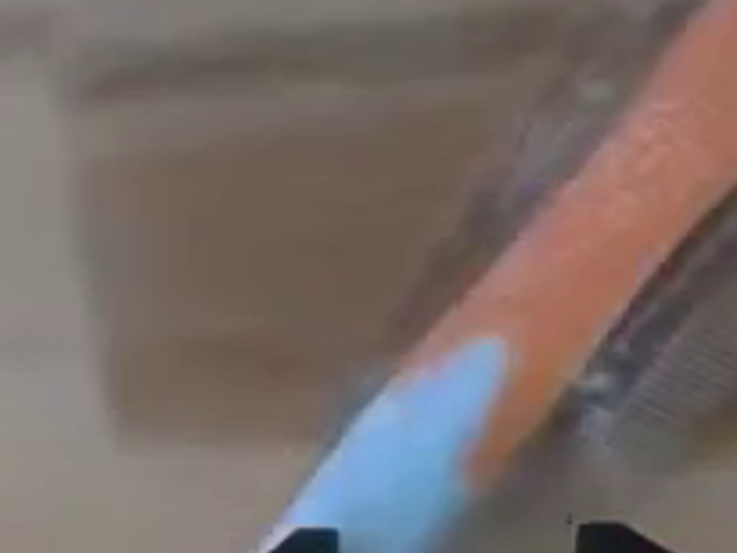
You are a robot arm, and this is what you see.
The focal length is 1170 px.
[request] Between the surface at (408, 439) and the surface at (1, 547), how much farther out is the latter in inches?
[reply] 0.9 inches
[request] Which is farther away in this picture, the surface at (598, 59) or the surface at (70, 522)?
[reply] the surface at (70, 522)
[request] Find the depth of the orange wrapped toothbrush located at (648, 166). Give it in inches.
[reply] 3.9 inches
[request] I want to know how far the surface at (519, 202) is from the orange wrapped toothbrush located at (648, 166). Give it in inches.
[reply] 0.5 inches
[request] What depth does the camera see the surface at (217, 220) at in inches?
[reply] 4.5 inches
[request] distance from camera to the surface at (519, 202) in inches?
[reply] 4.2 inches
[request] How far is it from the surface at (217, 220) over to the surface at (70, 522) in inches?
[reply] 1.6 inches
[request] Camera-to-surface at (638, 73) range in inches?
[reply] 4.0 inches
